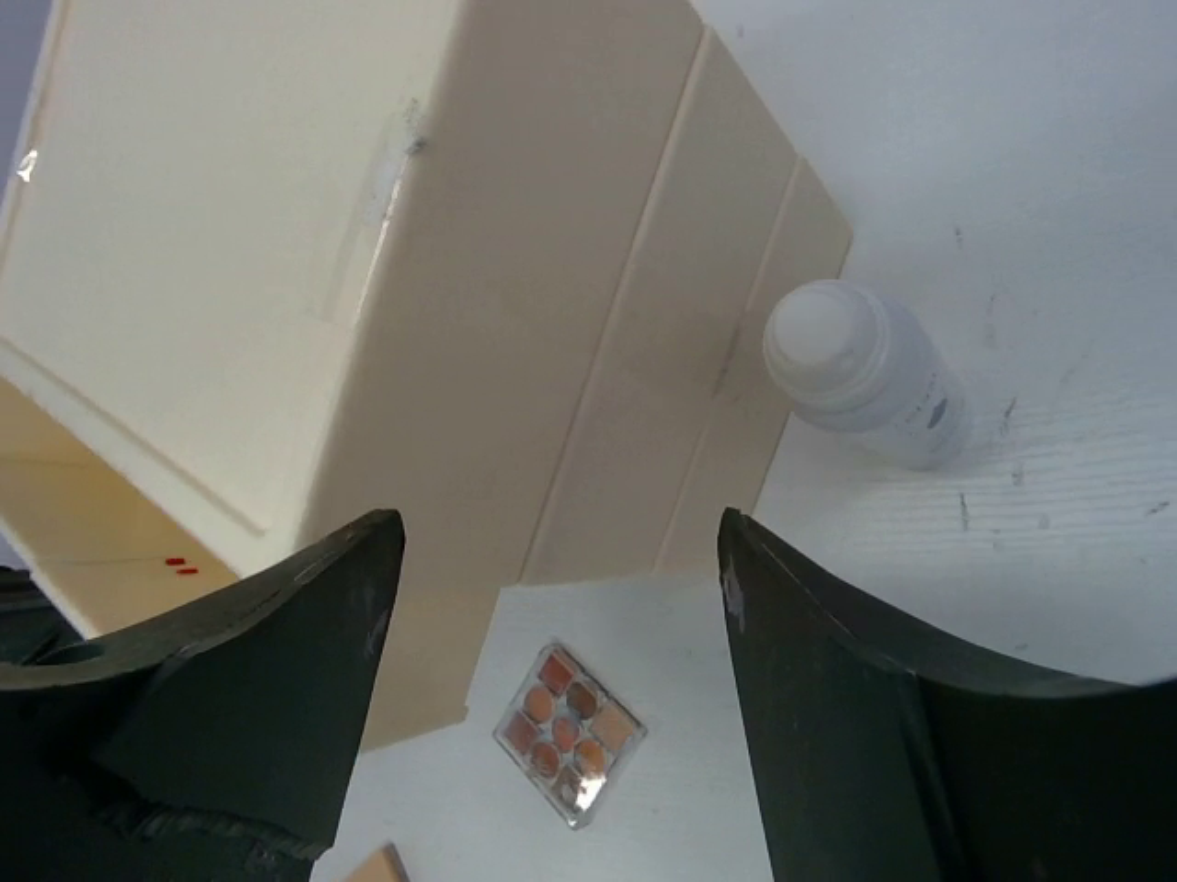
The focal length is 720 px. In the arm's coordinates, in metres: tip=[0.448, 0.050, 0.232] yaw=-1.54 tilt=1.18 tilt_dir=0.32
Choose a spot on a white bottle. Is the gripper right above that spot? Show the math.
White bottle: pixel (865, 377)
Where the gripper would land: (843, 570)
Error right in the image ~ 0.047 m
Error up in the image ~ 0.043 m
Image right, in the arm's axes = (cos(yaw), sin(yaw)) = (cos(-1.54), sin(-1.54)) = (0.031, -1.000)
Image up, in the arm's axes = (-sin(yaw), cos(yaw)) = (1.000, 0.031)
Move = error right * image right + error up * image up = 0.047 * (0.031, -1.000) + 0.043 * (1.000, 0.031) = (0.044, -0.046) m
Target = tip + move = (0.448, 0.050) + (0.044, -0.046) = (0.492, 0.004) m
Length of the move = sqrt(0.044**2 + (-0.046)**2) = 0.064 m
Lined up (within 0.02 m)? 0.064 >= 0.02, so no
